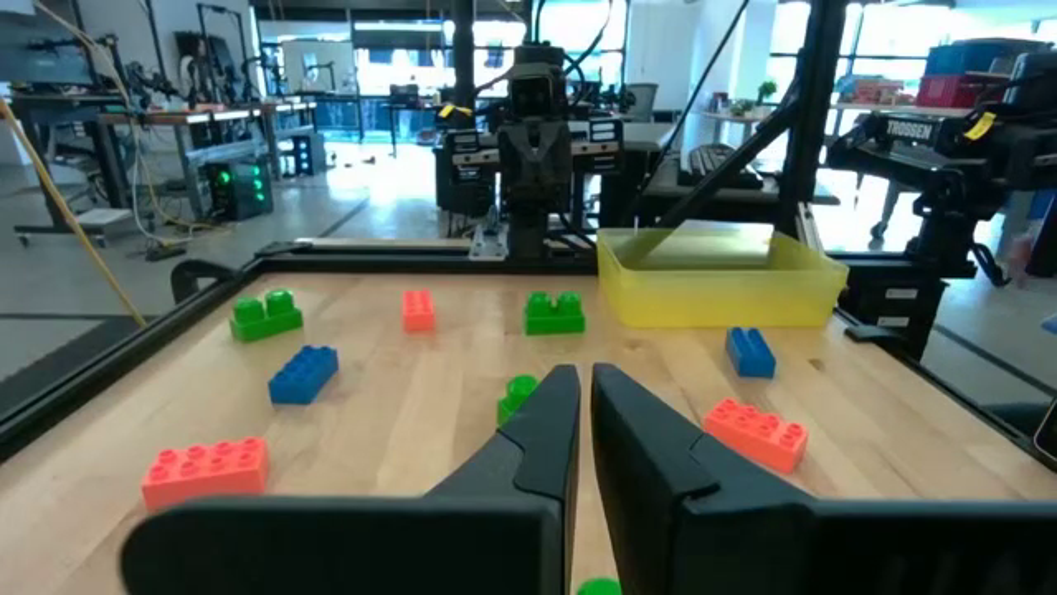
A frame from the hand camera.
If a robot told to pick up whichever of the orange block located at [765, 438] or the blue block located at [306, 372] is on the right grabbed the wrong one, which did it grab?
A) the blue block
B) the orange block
A)
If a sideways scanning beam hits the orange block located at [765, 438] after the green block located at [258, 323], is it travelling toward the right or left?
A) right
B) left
A)
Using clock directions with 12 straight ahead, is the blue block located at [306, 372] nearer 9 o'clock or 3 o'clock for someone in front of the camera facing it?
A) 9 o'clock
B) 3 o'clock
B)
